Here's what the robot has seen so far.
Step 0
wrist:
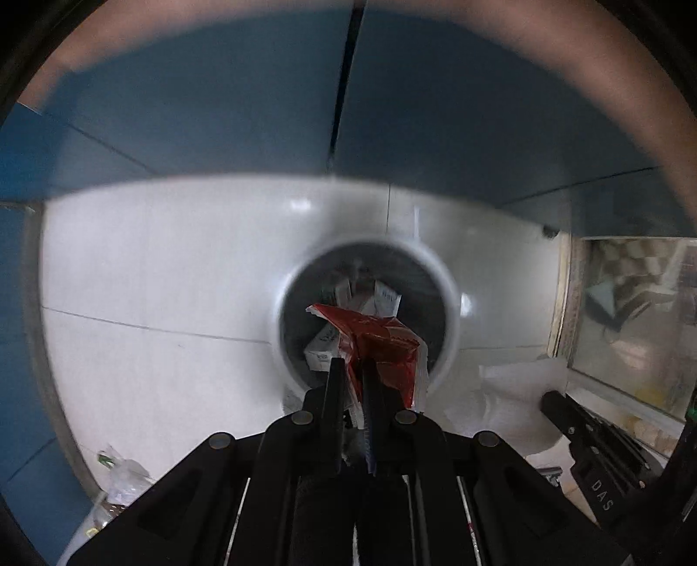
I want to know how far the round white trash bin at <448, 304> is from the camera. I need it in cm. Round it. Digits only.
34
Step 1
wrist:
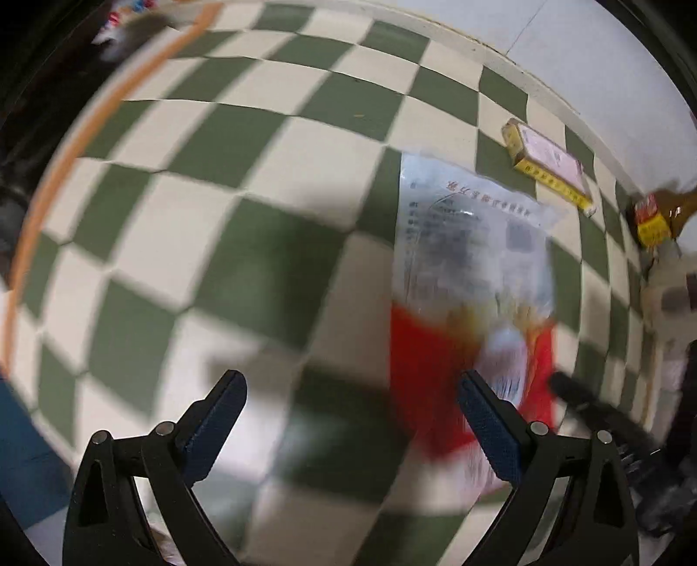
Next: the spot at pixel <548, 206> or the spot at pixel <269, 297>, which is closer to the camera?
spot at pixel <269, 297>
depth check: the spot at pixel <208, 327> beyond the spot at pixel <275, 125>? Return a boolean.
false
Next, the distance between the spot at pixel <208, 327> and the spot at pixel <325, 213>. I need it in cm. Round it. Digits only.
10
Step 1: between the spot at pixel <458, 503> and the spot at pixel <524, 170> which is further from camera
spot at pixel <524, 170>
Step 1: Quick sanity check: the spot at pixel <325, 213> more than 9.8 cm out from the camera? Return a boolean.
true
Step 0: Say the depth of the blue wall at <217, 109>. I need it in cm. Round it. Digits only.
21
